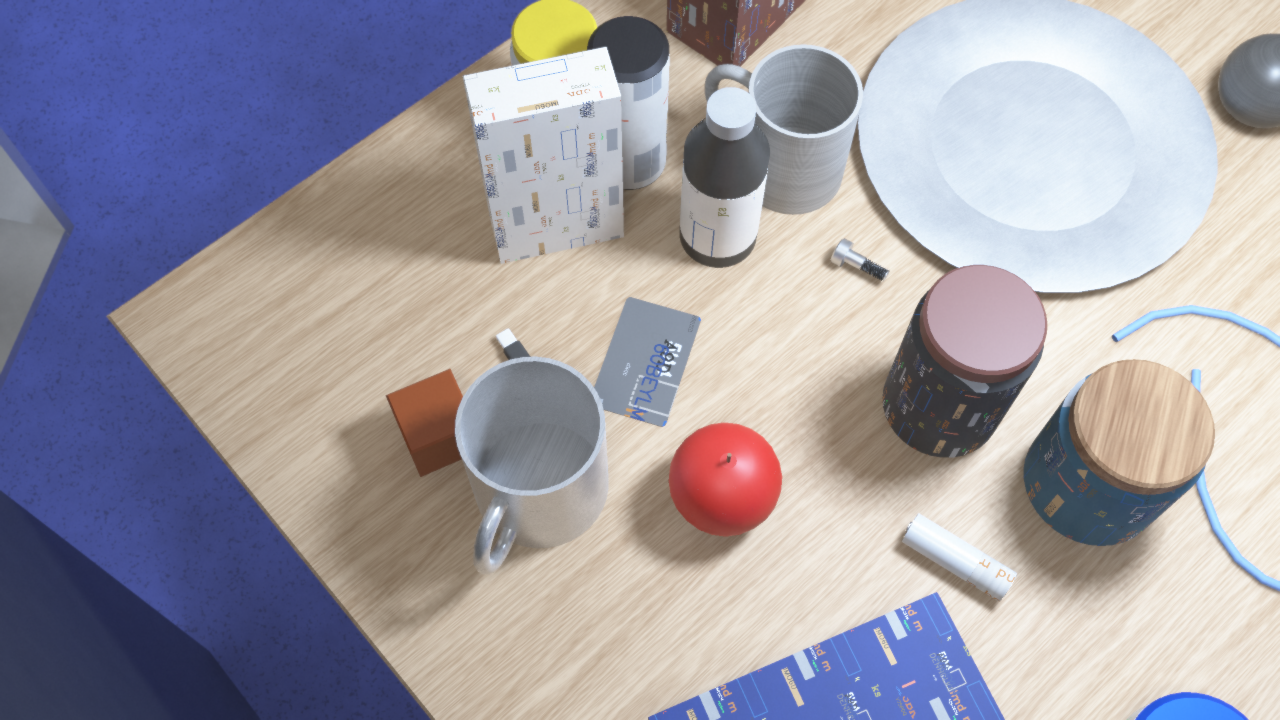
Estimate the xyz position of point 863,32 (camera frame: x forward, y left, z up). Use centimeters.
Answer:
(102.3, -17.1, 25.1)

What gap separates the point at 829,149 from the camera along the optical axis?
0.89 meters

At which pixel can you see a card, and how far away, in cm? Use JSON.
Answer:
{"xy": [646, 361], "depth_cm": 90.4}

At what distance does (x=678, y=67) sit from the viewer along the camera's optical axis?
1009mm

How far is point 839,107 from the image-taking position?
3.055 ft

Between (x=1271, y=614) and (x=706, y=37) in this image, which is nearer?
(x=1271, y=614)

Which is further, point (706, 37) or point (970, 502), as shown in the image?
point (706, 37)

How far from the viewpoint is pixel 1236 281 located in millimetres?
932

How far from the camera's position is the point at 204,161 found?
1.75 meters

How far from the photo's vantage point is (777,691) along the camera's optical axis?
0.79 m

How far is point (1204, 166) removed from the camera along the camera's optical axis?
37.63 inches

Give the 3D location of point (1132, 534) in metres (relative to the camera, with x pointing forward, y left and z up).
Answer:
(0.830, -0.306, -0.109)

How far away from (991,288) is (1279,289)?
0.28m

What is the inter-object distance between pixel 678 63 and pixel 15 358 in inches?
40.70

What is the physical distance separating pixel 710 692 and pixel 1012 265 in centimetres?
36.4

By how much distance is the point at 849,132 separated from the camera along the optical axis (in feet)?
2.91

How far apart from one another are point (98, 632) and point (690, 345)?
0.46 m

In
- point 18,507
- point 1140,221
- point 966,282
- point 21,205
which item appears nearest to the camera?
point 966,282
